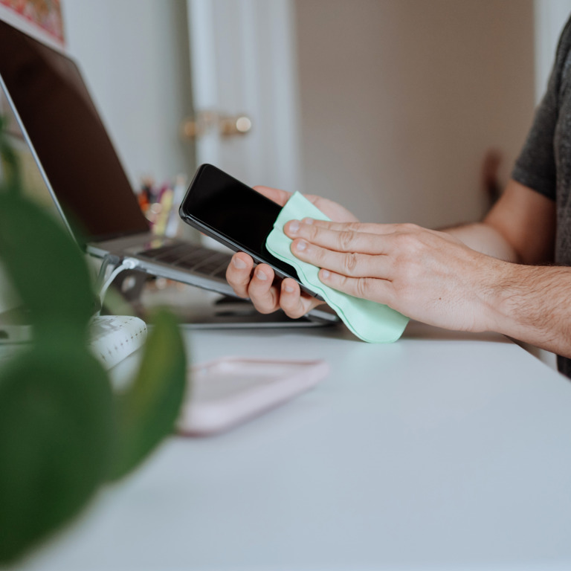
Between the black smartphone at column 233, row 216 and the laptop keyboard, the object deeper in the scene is the laptop keyboard.
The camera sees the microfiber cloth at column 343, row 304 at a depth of 79.4 cm.
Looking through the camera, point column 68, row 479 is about 37.2 cm away.
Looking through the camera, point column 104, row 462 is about 37.7 cm away.
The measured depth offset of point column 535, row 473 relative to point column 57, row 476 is 13.4 cm.
